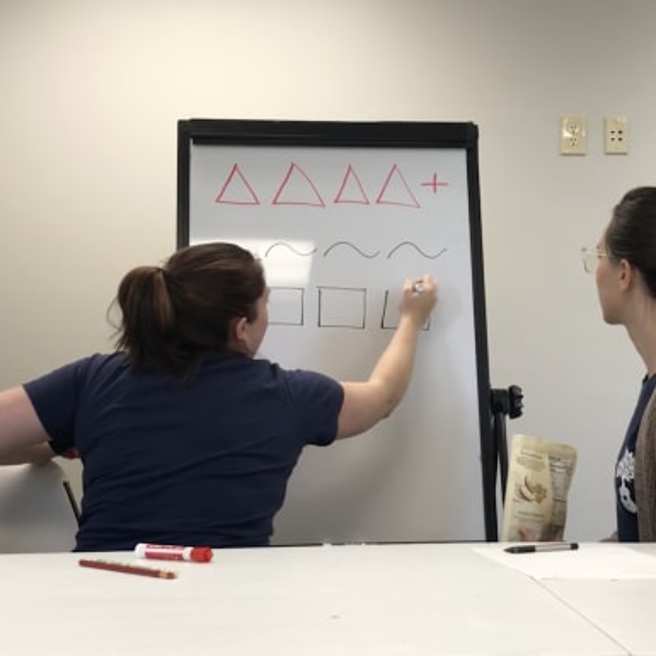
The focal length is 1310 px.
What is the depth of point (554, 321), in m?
3.728
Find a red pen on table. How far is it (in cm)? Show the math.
Position in the image: (126, 569)
Opposite edges: (79, 561), (176, 576)
Span in pixels = √((176 - 79)² + (576 - 561)²) = 98 px
Real span ≈ 14.9 cm
Depth = focal length × real span / span in pixels = 1310 × 14.9 / 98 = 199.2 cm
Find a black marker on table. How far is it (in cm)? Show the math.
Position in the image: (542, 547)
Opposite edges: (505, 549), (576, 546)
Span in pixels = √((576 - 505)² + (549 - 546)²) = 71 px
Real span ≈ 12.1 cm
Depth = focal length × real span / span in pixels = 1310 × 12.1 / 71 = 223.3 cm
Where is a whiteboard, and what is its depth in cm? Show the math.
Position in the image: (351, 300)
Opposite edges: (304, 123), (437, 539)
Span in pixels = √((437 - 304)² + (539 - 123)²) = 437 px
Real span ≈ 94.9 cm
Depth = focal length × real span / span in pixels = 1310 × 94.9 / 437 = 284.5 cm
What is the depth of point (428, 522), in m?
2.782
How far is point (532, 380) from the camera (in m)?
3.702
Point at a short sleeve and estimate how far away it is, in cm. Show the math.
Position in the image: (57, 402)
Opposite edges: (57, 452), (58, 368)
Span in pixels = √((58 - 57)² + (452 - 368)²) = 84 px
Real span ≈ 15.4 cm
Depth = focal length × real span / span in pixels = 1310 × 15.4 / 84 = 240.2 cm
